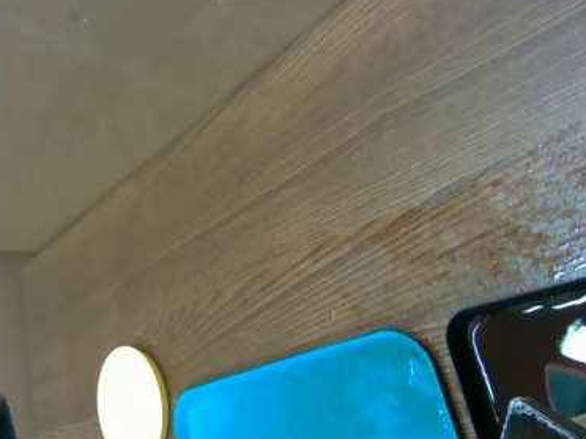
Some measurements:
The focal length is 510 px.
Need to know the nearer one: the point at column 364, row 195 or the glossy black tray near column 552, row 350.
glossy black tray near column 552, row 350

